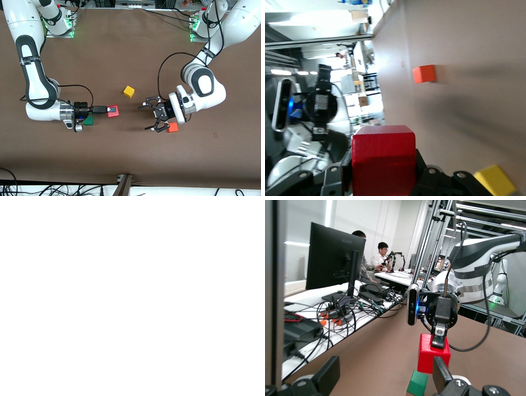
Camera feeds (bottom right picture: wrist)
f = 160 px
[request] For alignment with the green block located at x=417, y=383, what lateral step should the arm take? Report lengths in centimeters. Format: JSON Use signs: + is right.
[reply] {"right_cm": 7.1}
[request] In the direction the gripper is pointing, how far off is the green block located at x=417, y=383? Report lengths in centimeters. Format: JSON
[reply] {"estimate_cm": 28.5}
